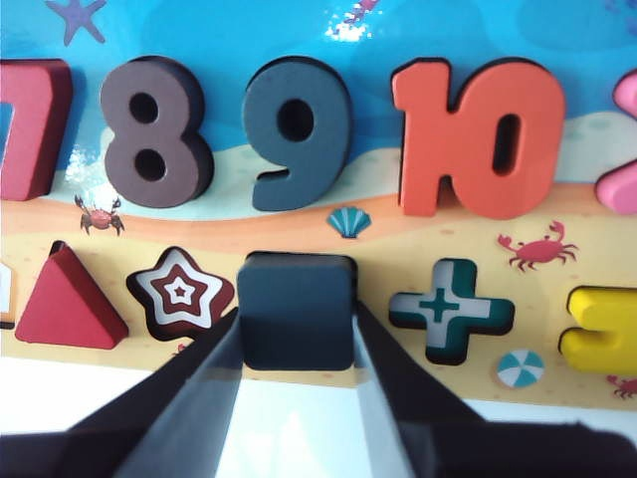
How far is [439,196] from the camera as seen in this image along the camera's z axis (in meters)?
0.13

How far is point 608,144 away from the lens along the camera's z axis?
4.62 inches

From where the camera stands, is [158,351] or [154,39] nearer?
[154,39]

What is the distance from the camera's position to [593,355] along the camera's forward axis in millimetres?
133

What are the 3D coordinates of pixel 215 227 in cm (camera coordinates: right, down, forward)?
(-3.4, -0.3, 14.2)

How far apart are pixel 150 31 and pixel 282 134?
0.05 metres

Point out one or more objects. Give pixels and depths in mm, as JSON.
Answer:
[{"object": "cube", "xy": [297, 300], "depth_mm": 116}, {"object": "wooden puzzle board", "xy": [398, 261], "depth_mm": 136}]

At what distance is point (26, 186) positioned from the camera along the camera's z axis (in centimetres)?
13.8

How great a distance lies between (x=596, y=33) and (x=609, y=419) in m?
0.12

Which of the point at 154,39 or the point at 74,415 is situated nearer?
the point at 154,39

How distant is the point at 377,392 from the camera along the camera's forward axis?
7.5cm

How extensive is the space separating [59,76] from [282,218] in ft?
0.24

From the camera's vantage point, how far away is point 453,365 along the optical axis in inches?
5.82

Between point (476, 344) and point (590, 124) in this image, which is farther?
point (476, 344)

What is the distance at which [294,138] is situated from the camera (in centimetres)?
12.1

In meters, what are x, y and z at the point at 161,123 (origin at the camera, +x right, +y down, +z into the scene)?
(-0.044, -0.031, 0.124)

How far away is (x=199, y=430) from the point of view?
0.275ft
